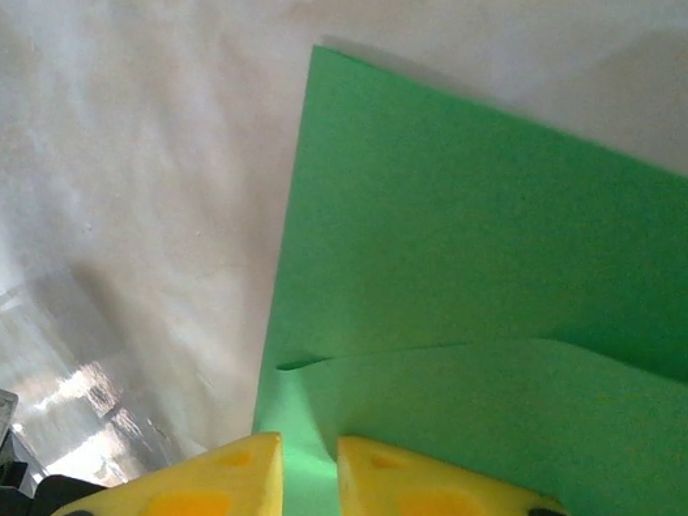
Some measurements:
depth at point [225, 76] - 8 cm
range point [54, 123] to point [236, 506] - 11 cm
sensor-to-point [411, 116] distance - 6 cm
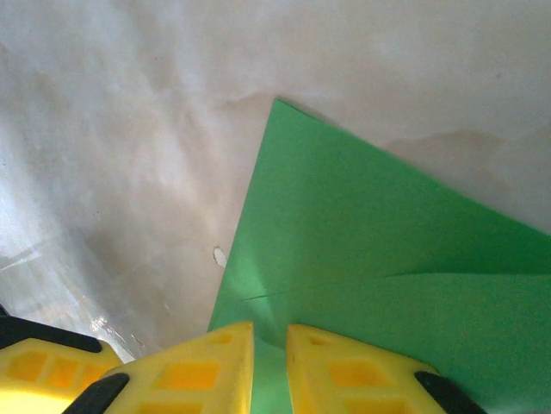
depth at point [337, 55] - 6 cm
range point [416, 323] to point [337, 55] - 5 cm
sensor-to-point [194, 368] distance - 7 cm
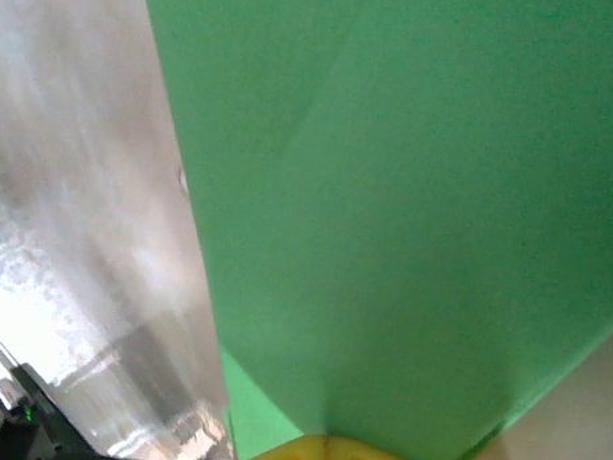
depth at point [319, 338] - 8 cm
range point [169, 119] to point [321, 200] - 4 cm
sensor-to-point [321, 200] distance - 7 cm
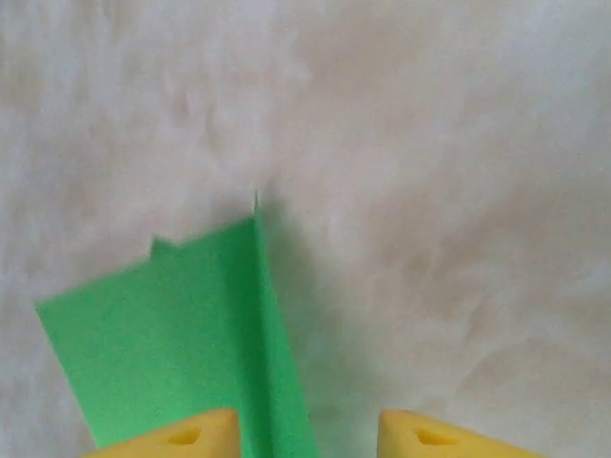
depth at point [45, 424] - 30 cm
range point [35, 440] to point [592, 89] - 32 cm
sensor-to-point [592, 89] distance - 13 cm
